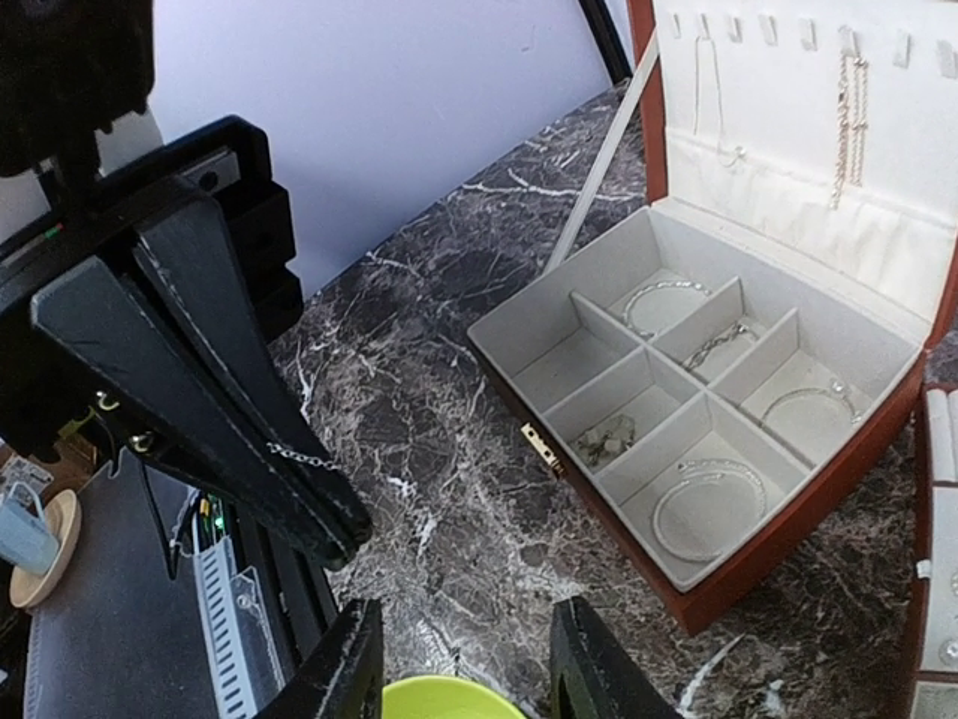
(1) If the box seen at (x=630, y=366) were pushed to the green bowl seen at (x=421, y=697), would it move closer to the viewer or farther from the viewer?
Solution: closer
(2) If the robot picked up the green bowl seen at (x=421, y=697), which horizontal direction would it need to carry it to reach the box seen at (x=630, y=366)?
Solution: right
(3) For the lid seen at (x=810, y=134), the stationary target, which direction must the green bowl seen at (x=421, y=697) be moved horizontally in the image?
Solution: right
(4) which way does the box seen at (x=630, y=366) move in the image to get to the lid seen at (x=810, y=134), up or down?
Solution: up
